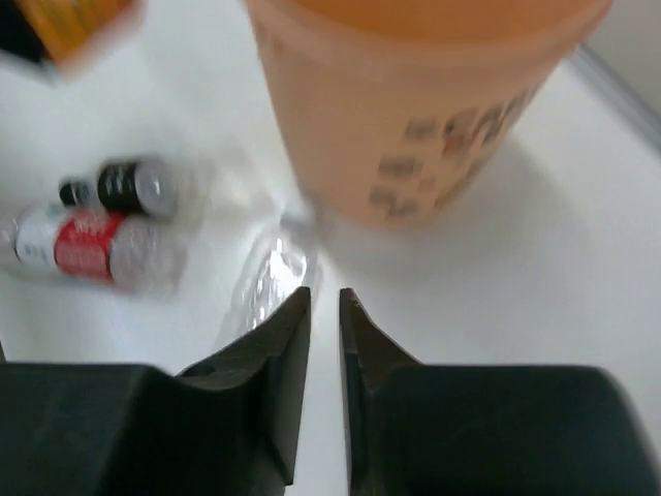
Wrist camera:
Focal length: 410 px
[INFO] nearest pick (the spot at pixel <603, 91>, the spot at pixel <83, 473>): The spot at pixel <83, 473>
[INFO] the spot at pixel <603, 91> ↔ the spot at pixel <83, 473> distance: 24.0 inches
[INFO] the spot at pixel <270, 344> camera range: 3.6 inches
[INFO] Euclidean the spot at pixel <148, 133>–the spot at pixel <472, 158>: 14.4 inches
[INFO] real distance the spot at pixel <531, 48> to the spot at pixel <544, 17>: 0.6 inches
